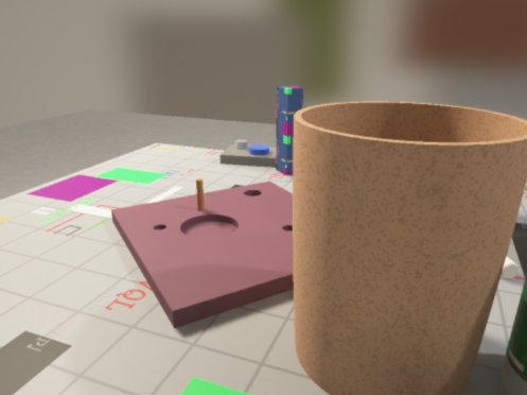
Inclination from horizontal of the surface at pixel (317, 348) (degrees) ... 87
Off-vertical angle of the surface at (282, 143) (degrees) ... 0
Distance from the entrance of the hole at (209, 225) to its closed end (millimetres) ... 7
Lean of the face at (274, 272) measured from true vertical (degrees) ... 90
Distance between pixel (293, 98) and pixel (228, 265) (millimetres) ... 287
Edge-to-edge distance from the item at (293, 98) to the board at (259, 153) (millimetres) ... 8
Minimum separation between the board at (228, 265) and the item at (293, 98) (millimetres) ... 63
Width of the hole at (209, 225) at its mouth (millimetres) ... 53
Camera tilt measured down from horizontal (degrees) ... 21
